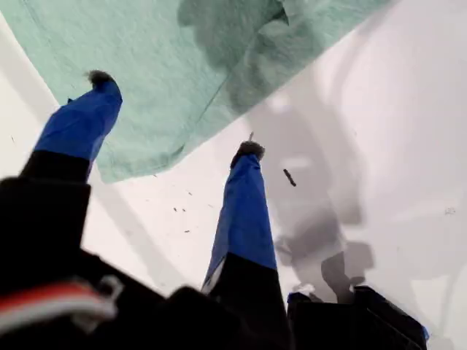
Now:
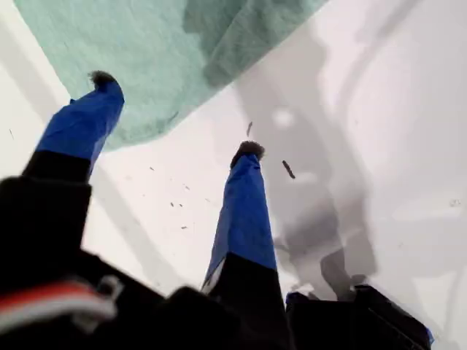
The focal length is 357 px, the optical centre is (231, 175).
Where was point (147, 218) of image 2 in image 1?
[151, 222]
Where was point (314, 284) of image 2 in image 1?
[314, 284]
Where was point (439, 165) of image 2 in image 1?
[435, 173]
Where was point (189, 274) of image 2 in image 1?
[192, 276]
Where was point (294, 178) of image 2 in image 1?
[295, 185]
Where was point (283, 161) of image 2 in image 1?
[284, 170]
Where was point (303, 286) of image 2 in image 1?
[304, 286]
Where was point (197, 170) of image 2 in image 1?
[200, 177]
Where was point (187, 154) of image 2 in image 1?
[190, 162]
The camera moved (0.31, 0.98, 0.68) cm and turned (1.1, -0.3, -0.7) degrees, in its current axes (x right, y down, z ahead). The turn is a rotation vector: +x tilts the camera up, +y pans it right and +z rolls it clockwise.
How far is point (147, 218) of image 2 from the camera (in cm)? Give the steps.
Same point in image 1: (151, 222)
Lens distortion: small
With the camera's turn undone = (151, 222) rotated by (-1.1, 0.3, 0.7) degrees = (152, 228)
Disparity in y = 228 − 218 = 10 px
Pixels from centre = 228 − 175 = 53 px
Depth = (focal length × move down − pixels from centre × move ahead) ÷ disparity = (357 × 0.98 − 53 × 0.68) ÷ 10 = (349.86 − 36.04) ÷ 10 = 313.82 ÷ 10 = 31.4 cm
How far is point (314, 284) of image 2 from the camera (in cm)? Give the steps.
Same point in image 1: (314, 284)
Lens distortion: small
With the camera's turn undone = (314, 284) rotated by (-1.1, 0.3, 0.7) degrees = (315, 293)
Disparity in y = 293 − 284 = 9 px, too small to triangulate
Depth by eye ≈ 28.7 cm
